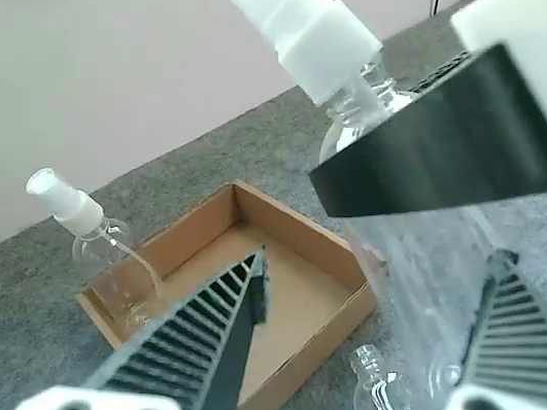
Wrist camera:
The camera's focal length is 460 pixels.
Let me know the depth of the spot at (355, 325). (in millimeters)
~310 mm.
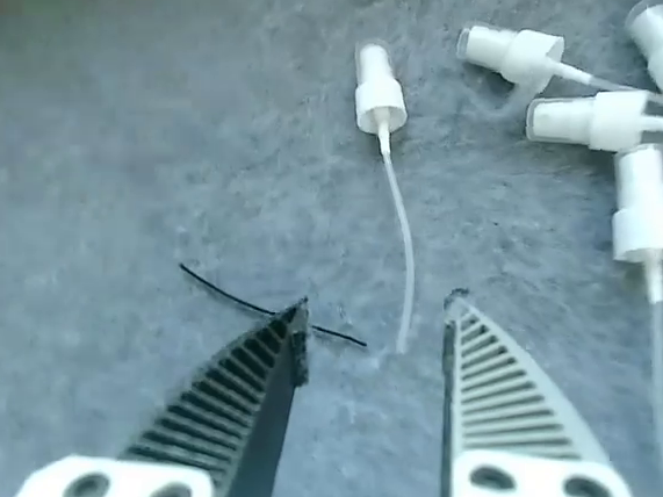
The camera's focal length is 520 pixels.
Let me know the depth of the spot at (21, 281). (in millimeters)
~317 mm.
